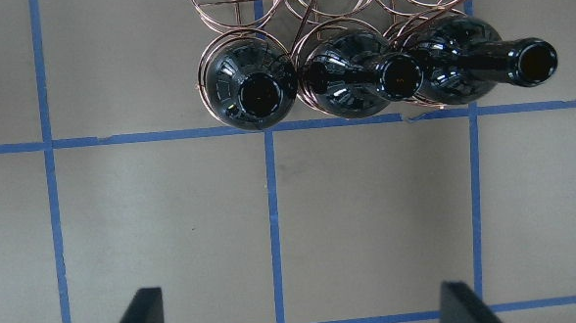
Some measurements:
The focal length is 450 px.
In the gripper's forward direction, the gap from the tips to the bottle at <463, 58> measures 174 mm.
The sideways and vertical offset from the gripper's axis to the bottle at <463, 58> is 131 mm right and 93 mm up.
